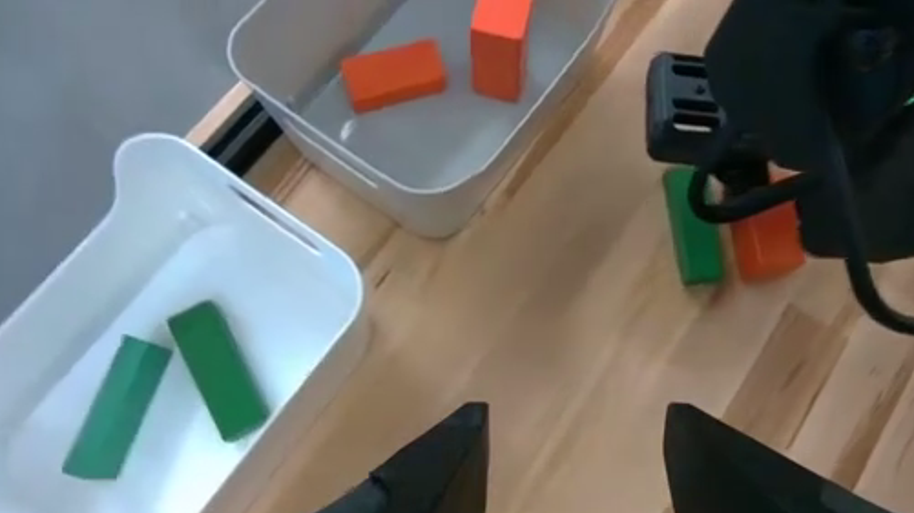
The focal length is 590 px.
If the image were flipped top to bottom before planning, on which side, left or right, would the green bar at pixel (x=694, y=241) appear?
right
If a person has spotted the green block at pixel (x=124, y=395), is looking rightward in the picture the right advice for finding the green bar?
yes
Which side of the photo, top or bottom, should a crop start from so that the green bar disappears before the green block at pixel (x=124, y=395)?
top
